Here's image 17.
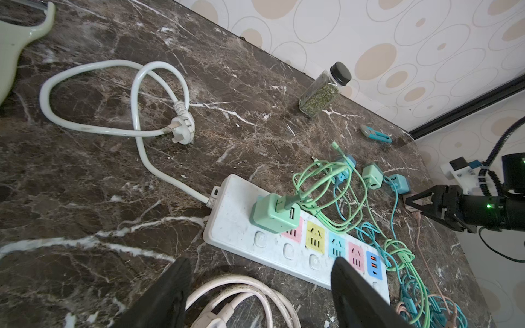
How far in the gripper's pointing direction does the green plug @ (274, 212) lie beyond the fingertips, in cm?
8.4
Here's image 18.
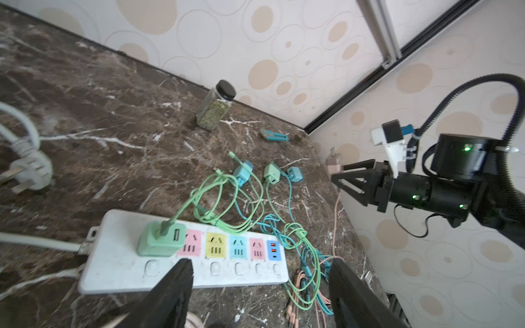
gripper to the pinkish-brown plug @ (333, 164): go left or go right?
right
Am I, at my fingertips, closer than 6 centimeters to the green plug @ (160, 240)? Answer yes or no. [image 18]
no
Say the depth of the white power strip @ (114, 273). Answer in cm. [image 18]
19.3
